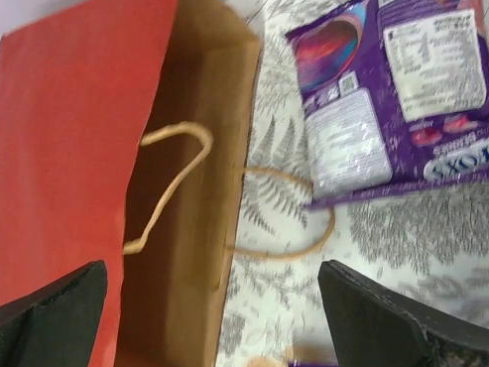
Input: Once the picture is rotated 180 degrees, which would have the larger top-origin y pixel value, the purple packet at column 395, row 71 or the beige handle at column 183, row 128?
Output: the purple packet
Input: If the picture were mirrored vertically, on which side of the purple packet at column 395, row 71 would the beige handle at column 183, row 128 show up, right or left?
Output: left
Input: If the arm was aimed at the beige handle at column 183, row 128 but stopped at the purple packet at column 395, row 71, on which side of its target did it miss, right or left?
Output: right
